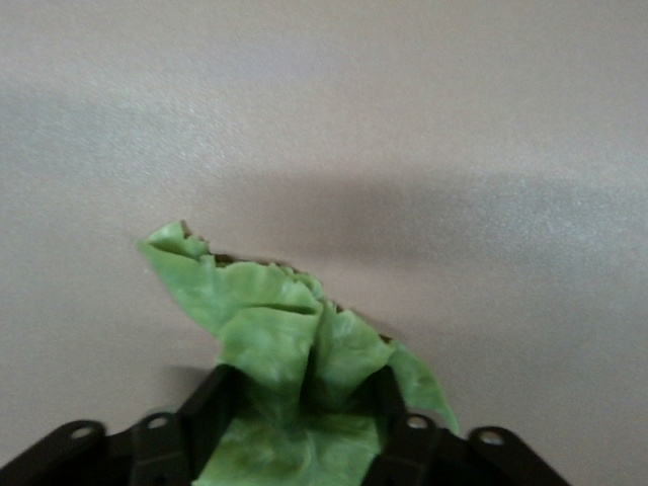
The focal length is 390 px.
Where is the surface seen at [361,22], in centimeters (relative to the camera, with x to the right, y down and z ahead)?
(1.2, -7.5, 13.0)

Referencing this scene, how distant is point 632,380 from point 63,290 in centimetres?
22.1

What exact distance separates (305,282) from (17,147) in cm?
10.9

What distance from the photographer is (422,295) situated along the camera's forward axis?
0.15 m

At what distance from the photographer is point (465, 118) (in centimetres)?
13.6

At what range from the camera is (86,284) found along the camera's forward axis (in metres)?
0.14

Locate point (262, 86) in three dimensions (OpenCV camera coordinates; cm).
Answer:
(-2.2, -5.5, 13.3)

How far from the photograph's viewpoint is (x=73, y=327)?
0.14m

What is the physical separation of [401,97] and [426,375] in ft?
0.33

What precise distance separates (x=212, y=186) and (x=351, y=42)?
6.9 centimetres

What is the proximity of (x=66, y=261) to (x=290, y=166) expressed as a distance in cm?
8.8

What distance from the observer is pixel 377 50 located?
13.2 cm

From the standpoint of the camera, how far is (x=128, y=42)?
129 millimetres

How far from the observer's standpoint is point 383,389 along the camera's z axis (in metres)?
0.14

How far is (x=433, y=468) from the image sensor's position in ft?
0.33

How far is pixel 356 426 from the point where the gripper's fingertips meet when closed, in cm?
3.0

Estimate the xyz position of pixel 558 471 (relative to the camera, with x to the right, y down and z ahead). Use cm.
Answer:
(9.5, 9.2, 16.0)

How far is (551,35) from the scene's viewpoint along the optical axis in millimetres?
133

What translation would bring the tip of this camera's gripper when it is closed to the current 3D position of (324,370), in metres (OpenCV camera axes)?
(0.009, -0.019, -0.026)

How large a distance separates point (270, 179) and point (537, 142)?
95mm

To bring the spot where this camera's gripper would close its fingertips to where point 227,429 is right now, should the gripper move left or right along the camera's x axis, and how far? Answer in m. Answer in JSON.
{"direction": "left", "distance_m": 0.026}
